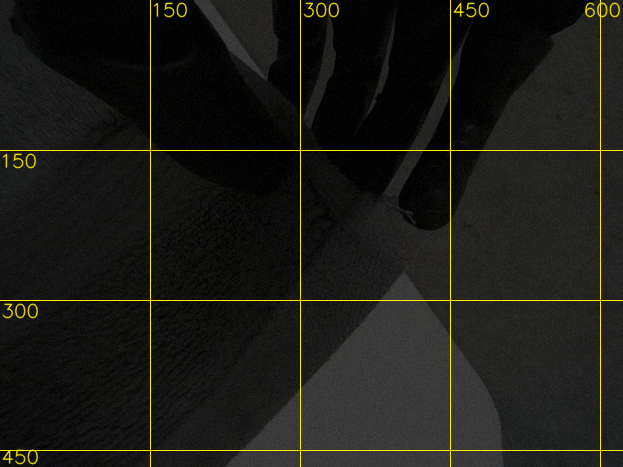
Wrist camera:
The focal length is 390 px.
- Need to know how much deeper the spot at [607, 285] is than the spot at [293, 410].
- 22 centimetres
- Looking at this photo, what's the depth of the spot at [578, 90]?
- 43 centimetres
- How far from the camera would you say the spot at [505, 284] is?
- 51 centimetres
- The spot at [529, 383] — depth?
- 52 centimetres
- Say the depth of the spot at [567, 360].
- 50 centimetres
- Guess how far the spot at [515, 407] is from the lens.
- 54 centimetres
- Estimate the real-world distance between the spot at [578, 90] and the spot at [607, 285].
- 23 centimetres
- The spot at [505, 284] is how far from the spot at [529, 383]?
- 15 centimetres
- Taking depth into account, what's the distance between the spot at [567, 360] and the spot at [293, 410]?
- 44 centimetres
